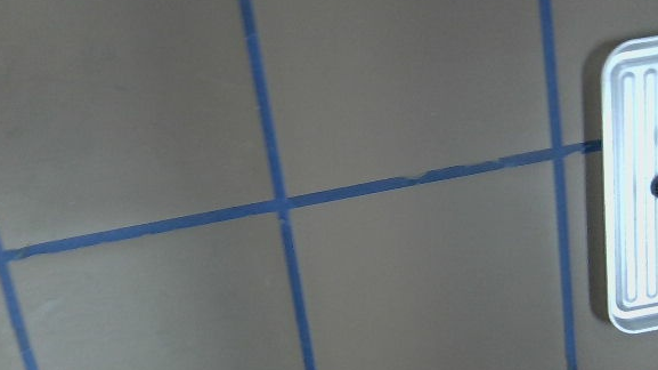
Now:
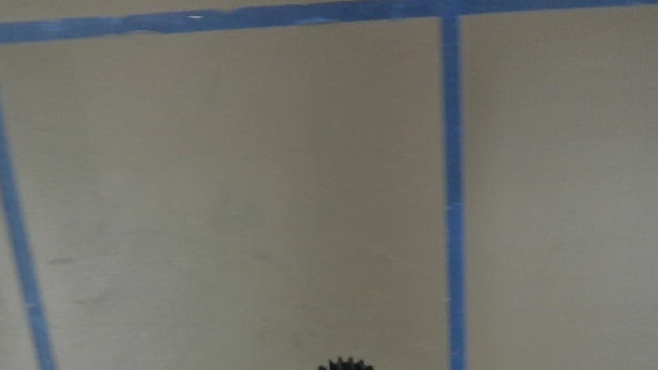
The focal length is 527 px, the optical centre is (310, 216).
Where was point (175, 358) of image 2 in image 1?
[68, 175]
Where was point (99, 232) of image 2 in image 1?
[4, 84]
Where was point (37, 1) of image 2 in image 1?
out of view
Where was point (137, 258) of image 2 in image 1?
[32, 101]
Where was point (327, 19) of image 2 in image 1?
out of view
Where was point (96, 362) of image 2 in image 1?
[12, 184]
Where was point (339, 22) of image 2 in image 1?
out of view
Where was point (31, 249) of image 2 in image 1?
out of view
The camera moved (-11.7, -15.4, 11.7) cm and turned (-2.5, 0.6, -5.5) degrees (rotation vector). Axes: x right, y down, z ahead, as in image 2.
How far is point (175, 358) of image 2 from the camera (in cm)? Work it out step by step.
Same point in image 1: (68, 175)
Lens distortion: small
Corrected for the turn = (68, 175) rotated by (2.5, -0.6, 5.5) degrees = (66, 128)
Disparity in y = 128 - 358 = -230 px
Pixels from centre = 128 - 216 = -88 px
Depth = (focal length * move down - pixels from centre * move ahead) / disparity = (527 * (-15.4) - (-88) * 11.7) / (-230) = (-8115.8 - (-1029.6)) / (-230) = -7086.2 / (-230) = 30.8 cm
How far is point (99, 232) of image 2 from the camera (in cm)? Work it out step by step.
Same point in image 1: (4, 84)
Lens distortion: small
Corrected for the turn = (4, 84) rotated by (2.5, -0.6, 5.5) degrees = (8, 29)
Disparity in y = 29 - 232 = -203 px
Pixels from centre = 29 - 216 = -187 px
Depth = (focal length * move down - pixels from centre * move ahead) / disparity = (527 * (-15.4) - (-187) * 11.7) / (-203) = (-8115.8 - (-2187.9)) / (-203) = -5927.9 / (-203) = 29.2 cm
